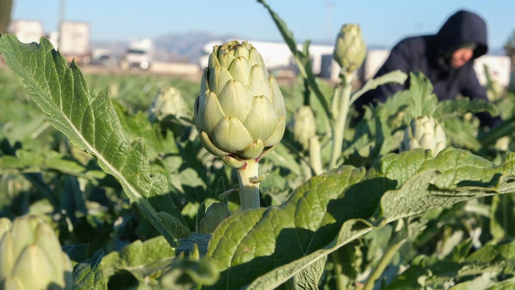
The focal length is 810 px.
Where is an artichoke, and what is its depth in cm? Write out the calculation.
Location: (239, 103)
Endpoints: (232, 41), (244, 159)
Apparent size = sqrt((244 - 232)^2 + (159 - 41)^2) = 119 px
Actual size: about 12.4 cm
Distance = focal length * actual size / apparent size = 810 * 12.4 / 119 = 84.4 cm
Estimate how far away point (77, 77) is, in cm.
87.9
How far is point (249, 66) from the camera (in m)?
0.84
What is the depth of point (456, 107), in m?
1.18
